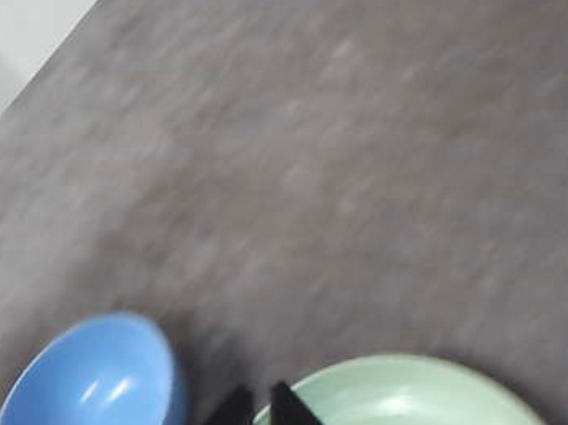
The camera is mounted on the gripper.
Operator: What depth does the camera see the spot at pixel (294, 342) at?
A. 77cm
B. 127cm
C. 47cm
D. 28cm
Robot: C.
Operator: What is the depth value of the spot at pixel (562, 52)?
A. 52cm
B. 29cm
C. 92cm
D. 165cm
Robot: A.
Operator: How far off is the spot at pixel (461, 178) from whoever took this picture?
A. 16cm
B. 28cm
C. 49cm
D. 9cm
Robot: C.
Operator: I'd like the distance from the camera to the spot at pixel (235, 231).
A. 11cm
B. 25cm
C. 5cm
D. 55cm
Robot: D.
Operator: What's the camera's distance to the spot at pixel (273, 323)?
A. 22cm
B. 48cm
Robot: B.
